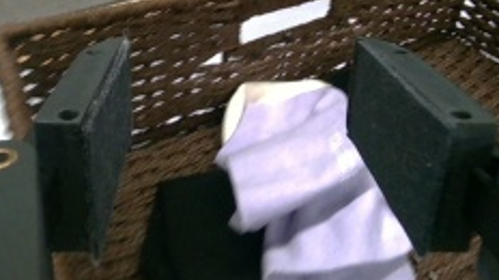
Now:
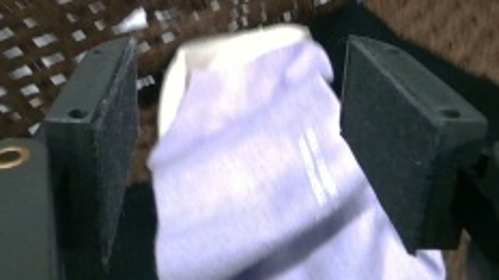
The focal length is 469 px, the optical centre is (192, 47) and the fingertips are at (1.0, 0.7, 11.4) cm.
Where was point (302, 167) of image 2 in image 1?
[330, 153]
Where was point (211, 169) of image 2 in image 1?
[269, 154]
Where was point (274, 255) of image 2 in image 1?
[313, 203]
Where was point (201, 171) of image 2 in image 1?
[261, 155]
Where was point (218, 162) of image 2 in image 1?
[273, 151]
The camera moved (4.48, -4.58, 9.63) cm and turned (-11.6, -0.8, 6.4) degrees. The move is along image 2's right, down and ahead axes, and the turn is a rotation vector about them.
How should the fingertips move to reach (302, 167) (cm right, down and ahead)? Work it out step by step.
In image 1: (330, 153)
Lens distortion: small
Corrected for the turn = (330, 153) rotated by (11.6, 0.8, -6.4) degrees = (340, 41)
Parallax in y = 41 − 167 = -126 px
Pixels from centre = 41 − 47 = -6 px
Depth = (focal length × move down − pixels from centre × move ahead) / parallax = (469 × (-4.58) − (-6) × 9.63) / (-126) = (-2148.02 − (-57.78)) / (-126) = -2090.24 / (-126) = 16.6 cm
Right of the camera = (x − centre x) × depth / focal length = (302 − 192) × 16.6 / 469 = 3.9 cm
Down from the camera = (y − centre y) × depth / focal length = (167 − 47) × 16.6 / 469 = 4.2 cm
From the fingertips = (right, down, depth) − fingertips = (3.9, 4.2, 16.6) − (1.0, 0.7, 11.4) = (2.9, 3.5, 5.2) cm
Between the fingers? no
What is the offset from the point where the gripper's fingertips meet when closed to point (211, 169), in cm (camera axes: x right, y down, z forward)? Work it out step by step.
In image 1: (269, 154)
Lens distortion: small
Corrected for the turn = (269, 154) rotated by (11.6, 0.8, -6.4) degrees = (280, 48)
Parallax in y = 48 − 169 = -121 px
Pixels from centre = 48 − 47 = 1 px
Depth = (focal length × move down − pixels from centre × move ahead) / parallax = (469 × (-4.58) − 1 × 9.63) / (-121) = (-2148.02 − 9.63) / (-121) = -2157.65 / (-121) = 17.8 cm
Right of the camera = (x − centre x) × depth / focal length = (211 − 192) × 17.8 / 469 = 0.7 cm
Down from the camera = (y − centre y) × depth / focal length = (169 − 47) × 17.8 / 469 = 4.6 cm
From the fingertips = (right, down, depth) − fingertips = (0.7, 4.6, 17.8) − (1.0, 0.7, 11.4) = (-0.3, 3.9, 6.4) cm
Between the fingers? no
